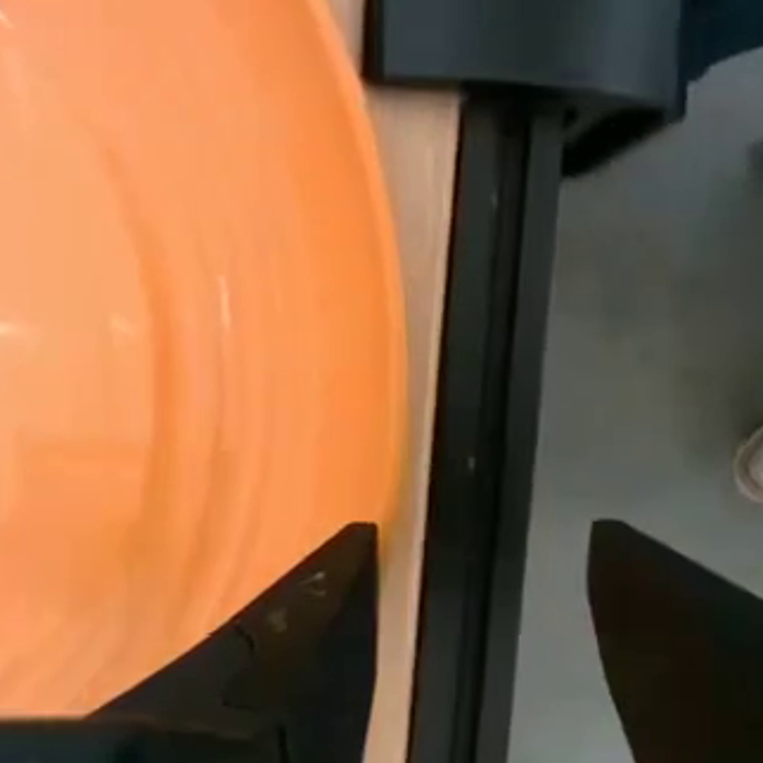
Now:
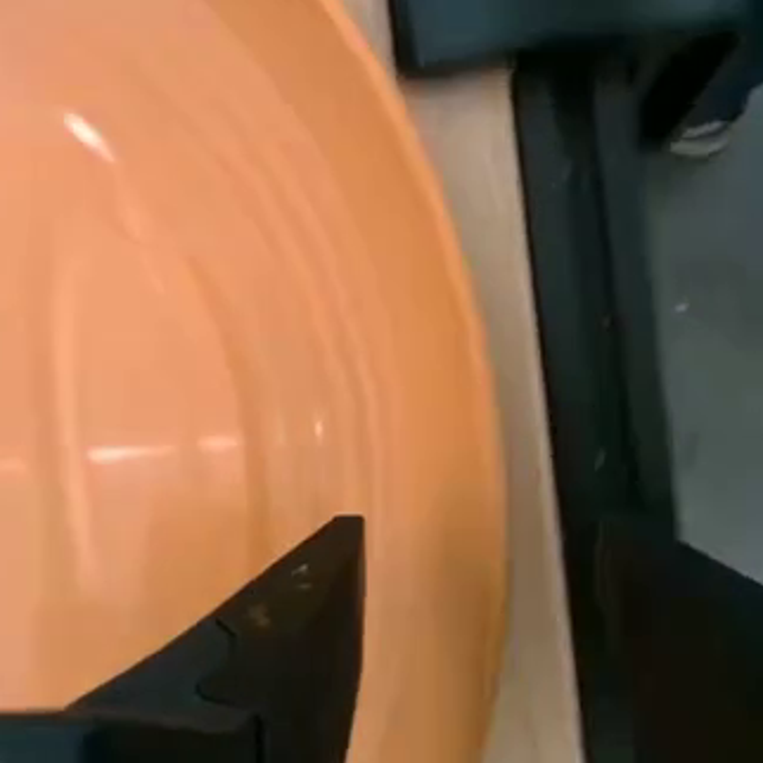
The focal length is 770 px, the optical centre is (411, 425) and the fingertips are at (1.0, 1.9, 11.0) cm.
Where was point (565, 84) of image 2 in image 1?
[508, 125]
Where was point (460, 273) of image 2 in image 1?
[388, 274]
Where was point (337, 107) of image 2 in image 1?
[300, 89]
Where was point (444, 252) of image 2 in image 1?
[376, 251]
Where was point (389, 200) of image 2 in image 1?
[334, 189]
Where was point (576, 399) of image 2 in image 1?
[463, 406]
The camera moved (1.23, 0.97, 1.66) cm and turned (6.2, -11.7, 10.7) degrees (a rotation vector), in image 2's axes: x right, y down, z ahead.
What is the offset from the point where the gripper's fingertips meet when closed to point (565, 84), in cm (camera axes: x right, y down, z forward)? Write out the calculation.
In image 1: (508, 125)
Lens distortion: small
Corrected for the turn = (508, 125) rotated by (-6.2, 11.7, -10.7) degrees = (615, 180)
Disparity in y = 180 − 84 = 96 px
Pixels from centre = 180 − 425 = -245 px
Depth = (focal length × move down − pixels from centre × move ahead) ÷ disparity = (770 × 0.97 − (-245) × 1.66) ÷ 96 = (746.9 − (-406.7)) ÷ 96 = 1153.6 ÷ 96 = 12.0 cm
Right of the camera = (x − centre x) × depth ÷ focal length = (565 − 411) × 12.0 ÷ 770 = 2.4 cm
Down from the camera = (y − centre y) × depth ÷ focal length = (84 − 425) × 12.0 ÷ 770 = -5.3 cm
From the fingertips = (right, down, depth) − fingertips = (2.4, -5.3, 12.0) − (1.0, 1.9, 11.0) = (1.4, -7.2, 1.0) cm
Between the fingers? no
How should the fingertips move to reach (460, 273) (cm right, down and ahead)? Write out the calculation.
In image 1: (388, 274)
Lens distortion: small
Corrected for the turn = (388, 274) rotated by (-6.2, 11.7, -10.7) degrees = (525, 350)
Disparity in y = 350 − 273 = 77 px
Pixels from centre = 350 − 425 = -75 px
Depth = (focal length × move down − pixels from centre × move ahead) ÷ disparity = (770 × 0.97 − (-75) × 1.66) ÷ 77 = (746.9 − (-124.5)) ÷ 77 = 871.4 ÷ 77 = 11.3 cm
Right of the camera = (x − centre x) × depth ÷ focal length = (460 − 411) × 11.3 ÷ 770 = 0.7 cm
Down from the camera = (y − centre y) × depth ÷ focal length = (273 − 425) × 11.3 ÷ 770 = -2.2 cm
From the fingertips = (right, down, depth) − fingertips = (0.7, -2.2, 11.3) − (1.0, 1.9, 11.0) = (-0.3, -4.1, 0.3) cm
Between the fingers? no
